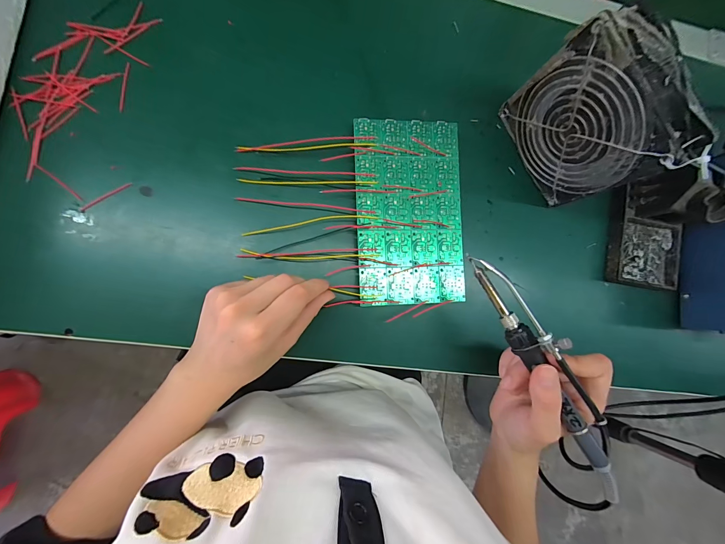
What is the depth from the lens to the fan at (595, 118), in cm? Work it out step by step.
Edge pixels: (511, 139), (686, 65)
Actual size across the line of sight ≈ 16.7 cm
Apparent size = √((686 - 511)² + (139 - 65)²) = 190 px
Focal length ≈ 310 px
Distance from the camera = focal length · actual size / apparent size = 310 · 16.7 / 190 = 27.2 cm
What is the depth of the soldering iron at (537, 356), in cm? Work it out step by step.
Edge pixels: (468, 257), (619, 501)
Actual size across the line of sight ≈ 21.4 cm
Apparent size = √((619 - 468)² + (501 - 257)²) = 287 px
Distance from the camera = focal length · actual size / apparent size = 310 · 21.4 / 287 = 23.1 cm
